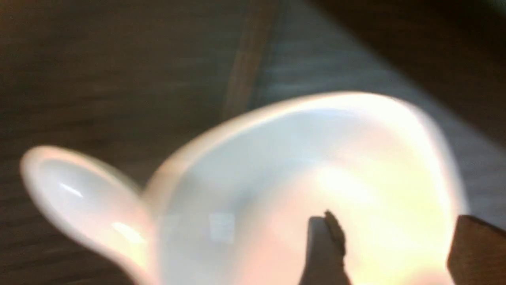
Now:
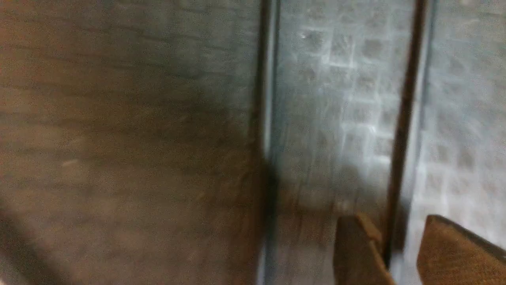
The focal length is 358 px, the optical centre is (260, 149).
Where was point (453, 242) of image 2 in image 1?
on the gripper
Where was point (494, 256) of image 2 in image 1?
on the gripper
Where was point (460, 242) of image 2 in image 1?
on the gripper
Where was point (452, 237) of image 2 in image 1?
on the gripper
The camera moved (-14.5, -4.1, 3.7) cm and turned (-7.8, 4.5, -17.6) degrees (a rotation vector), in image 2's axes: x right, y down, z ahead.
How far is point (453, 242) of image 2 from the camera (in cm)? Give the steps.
Same point in image 1: it moves with the camera, so can't triangulate
Depth by eye ≈ 9.2 cm
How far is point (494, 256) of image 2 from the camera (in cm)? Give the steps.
Same point in image 1: it moves with the camera, so can't triangulate
Depth by eye ≈ 8.4 cm
